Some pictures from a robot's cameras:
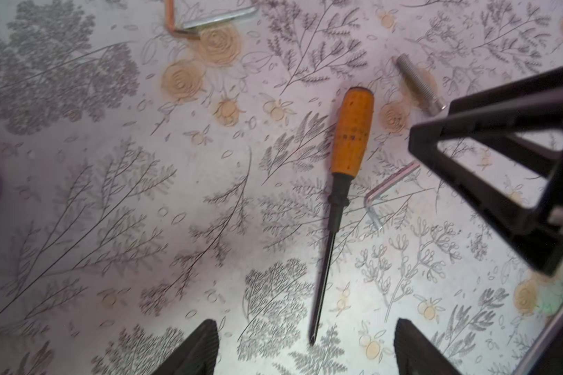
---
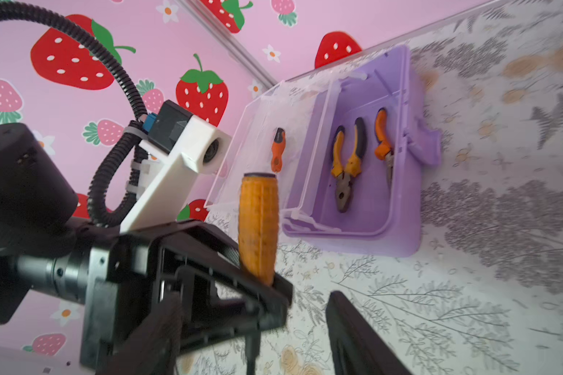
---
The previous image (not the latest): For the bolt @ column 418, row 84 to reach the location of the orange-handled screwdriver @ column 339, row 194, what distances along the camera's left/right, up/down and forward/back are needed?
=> 77 millimeters left / 95 millimeters down / 33 millimeters back.
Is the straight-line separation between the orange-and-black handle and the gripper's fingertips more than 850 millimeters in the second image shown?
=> No.
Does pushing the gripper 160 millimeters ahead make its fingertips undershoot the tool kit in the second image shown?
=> Yes.
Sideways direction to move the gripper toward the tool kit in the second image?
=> Right.
